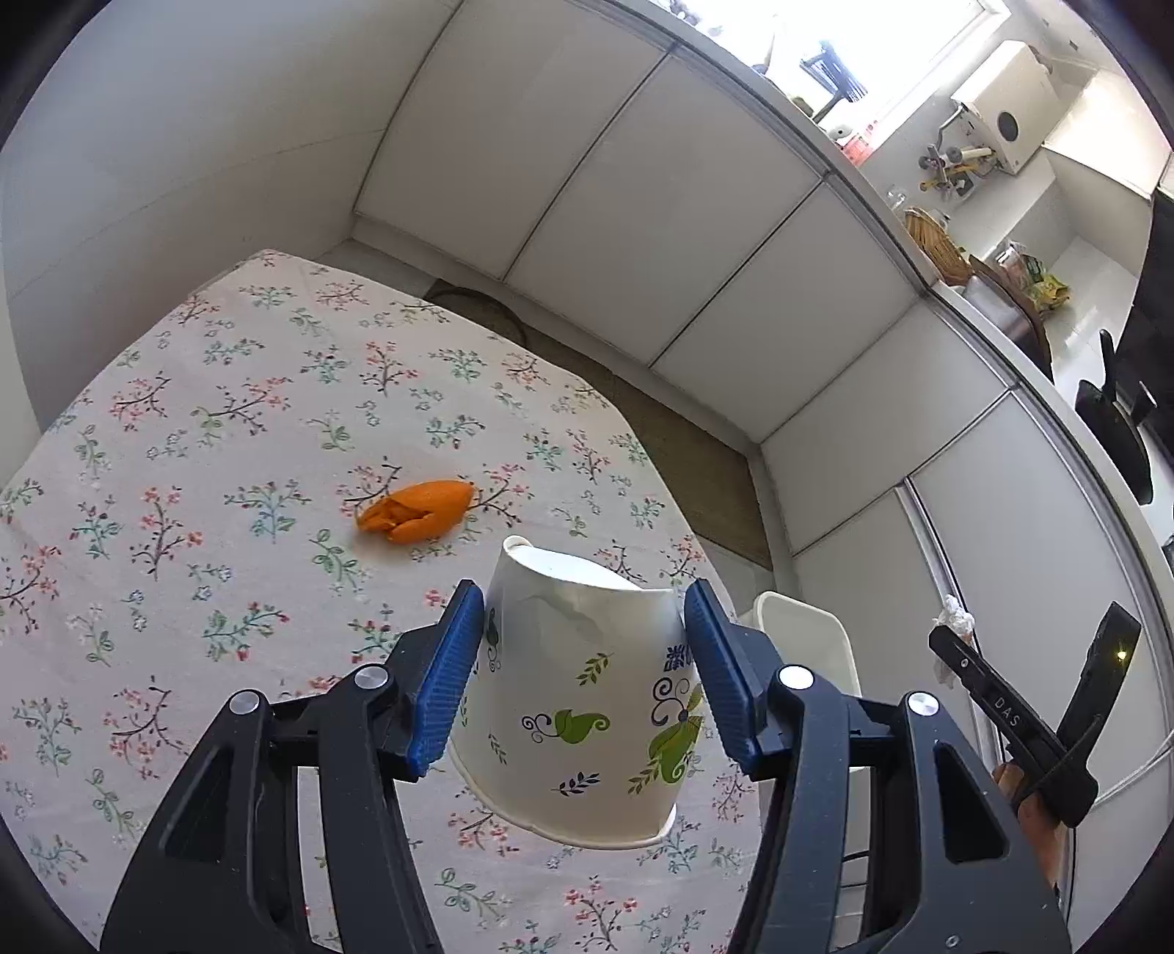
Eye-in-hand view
Which is closer to the camera if you compare the orange peel and the white paper cup at (577, 726)?
the white paper cup
How wide is the orange peel from the gripper's point of view? Round it.
4 cm
